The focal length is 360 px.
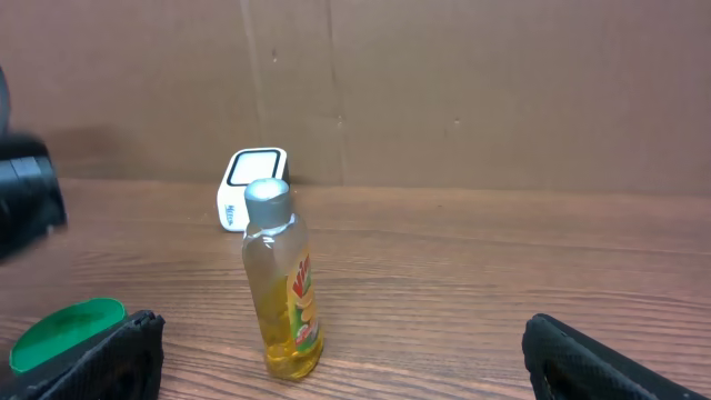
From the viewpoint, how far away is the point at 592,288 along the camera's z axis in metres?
0.370

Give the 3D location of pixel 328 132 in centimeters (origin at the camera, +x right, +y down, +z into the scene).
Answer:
(-4.1, -11.4, 62.6)

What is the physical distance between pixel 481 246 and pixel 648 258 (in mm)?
183

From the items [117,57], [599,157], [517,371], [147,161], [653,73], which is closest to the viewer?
[517,371]

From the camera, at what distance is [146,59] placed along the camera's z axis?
25.36 inches

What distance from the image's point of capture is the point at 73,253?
0.497 meters

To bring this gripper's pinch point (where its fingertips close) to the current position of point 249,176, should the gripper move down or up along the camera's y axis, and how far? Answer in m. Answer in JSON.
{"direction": "up", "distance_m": 0.068}

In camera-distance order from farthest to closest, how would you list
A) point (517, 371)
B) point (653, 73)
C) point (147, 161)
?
1. point (147, 161)
2. point (653, 73)
3. point (517, 371)

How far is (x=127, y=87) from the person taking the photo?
0.676 meters

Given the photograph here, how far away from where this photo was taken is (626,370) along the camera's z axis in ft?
0.211

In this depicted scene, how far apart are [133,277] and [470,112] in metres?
0.522

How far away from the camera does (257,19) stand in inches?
22.52

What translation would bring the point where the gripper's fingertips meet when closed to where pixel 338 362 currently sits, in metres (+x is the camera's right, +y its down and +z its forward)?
(-0.012, 0.106, 0.213)

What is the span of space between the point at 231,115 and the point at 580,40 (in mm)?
560

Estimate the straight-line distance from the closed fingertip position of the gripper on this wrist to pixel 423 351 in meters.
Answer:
0.247

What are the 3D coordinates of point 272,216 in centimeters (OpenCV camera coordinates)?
(-5.4, 1.2, 24.6)

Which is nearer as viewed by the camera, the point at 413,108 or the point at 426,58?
the point at 426,58

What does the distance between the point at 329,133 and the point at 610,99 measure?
1.400ft

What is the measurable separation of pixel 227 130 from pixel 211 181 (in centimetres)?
11.8

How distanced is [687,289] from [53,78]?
1.042m

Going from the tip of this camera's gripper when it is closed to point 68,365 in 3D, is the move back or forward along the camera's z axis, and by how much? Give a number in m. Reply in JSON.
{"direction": "back", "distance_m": 0.030}

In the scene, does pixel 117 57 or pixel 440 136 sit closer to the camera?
pixel 440 136

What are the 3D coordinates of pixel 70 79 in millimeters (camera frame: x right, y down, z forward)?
(-551, -233, 697)

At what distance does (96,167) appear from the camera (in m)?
0.775

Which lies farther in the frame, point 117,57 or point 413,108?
point 117,57

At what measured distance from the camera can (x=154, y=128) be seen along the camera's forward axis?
0.701 meters

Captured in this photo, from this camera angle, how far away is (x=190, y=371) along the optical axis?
308 mm
